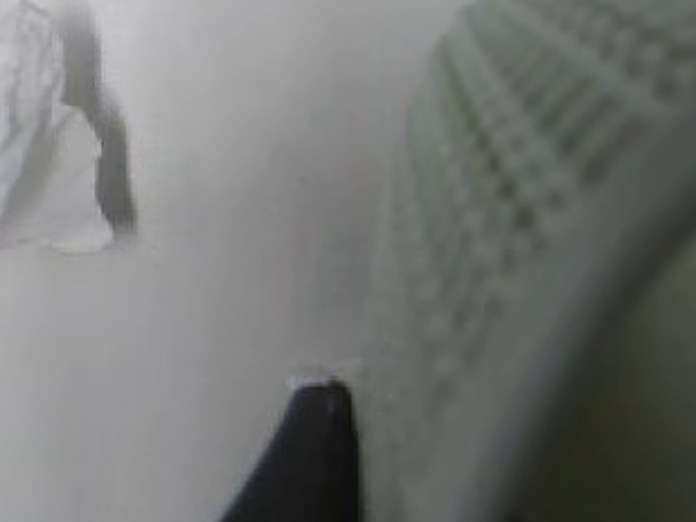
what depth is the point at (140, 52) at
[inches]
Roughly 8.2 in.
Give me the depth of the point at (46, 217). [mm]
Its depth is about 195 mm.
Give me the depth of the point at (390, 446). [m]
About 0.104 m from the camera.
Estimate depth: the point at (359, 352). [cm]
22.4 cm from the camera.
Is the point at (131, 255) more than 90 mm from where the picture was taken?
Yes
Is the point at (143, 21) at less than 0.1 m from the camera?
No
